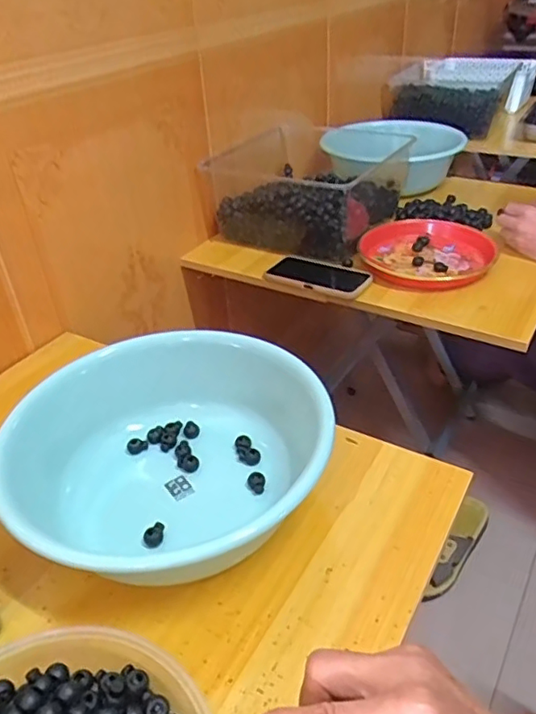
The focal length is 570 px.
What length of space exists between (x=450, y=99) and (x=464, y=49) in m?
0.536

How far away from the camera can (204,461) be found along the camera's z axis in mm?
596

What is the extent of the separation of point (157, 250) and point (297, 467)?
532 millimetres

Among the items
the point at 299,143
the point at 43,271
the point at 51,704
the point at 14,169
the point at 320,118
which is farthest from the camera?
the point at 320,118

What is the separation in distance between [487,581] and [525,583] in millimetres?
64

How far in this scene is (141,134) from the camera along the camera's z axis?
2.872ft

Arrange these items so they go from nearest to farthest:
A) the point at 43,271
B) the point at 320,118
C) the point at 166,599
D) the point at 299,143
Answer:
the point at 166,599, the point at 43,271, the point at 299,143, the point at 320,118

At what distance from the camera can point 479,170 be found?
4.896 ft

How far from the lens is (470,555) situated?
1009 millimetres

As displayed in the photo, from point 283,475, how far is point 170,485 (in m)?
0.115

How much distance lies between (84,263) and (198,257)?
222 mm

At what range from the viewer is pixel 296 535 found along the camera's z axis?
526 millimetres

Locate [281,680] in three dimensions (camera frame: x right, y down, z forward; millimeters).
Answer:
(10, 240, 422)

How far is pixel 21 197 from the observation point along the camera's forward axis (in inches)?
28.67

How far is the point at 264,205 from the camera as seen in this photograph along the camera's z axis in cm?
93.4

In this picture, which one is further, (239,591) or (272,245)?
(272,245)

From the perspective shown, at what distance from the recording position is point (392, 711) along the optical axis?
9.71 inches

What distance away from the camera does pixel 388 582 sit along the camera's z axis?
0.479 m

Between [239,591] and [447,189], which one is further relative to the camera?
[447,189]

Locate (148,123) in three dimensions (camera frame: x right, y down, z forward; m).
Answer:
(-0.182, -0.356, 0.875)

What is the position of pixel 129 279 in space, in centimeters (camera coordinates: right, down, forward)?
(-22.4, -12.6, 92.5)

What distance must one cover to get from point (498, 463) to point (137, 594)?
92.5 centimetres

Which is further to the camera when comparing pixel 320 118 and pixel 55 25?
pixel 320 118
